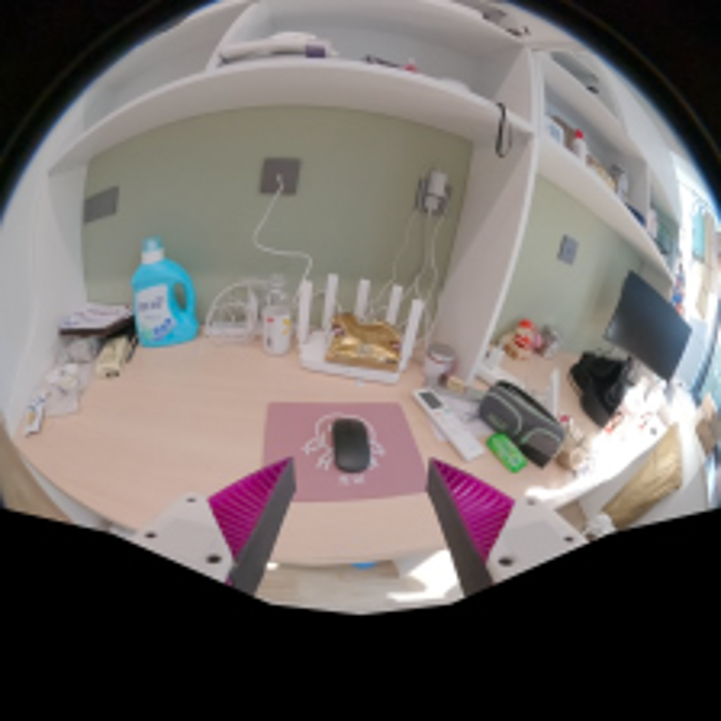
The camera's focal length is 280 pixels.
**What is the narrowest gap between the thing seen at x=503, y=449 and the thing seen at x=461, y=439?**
2.8cm

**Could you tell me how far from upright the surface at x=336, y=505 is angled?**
90 degrees

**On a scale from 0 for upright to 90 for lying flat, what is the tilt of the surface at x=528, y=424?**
10 degrees

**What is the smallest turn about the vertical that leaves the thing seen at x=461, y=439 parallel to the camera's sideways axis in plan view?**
65 degrees

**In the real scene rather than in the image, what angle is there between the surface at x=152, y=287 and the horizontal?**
88 degrees

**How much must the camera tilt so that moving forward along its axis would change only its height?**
57 degrees

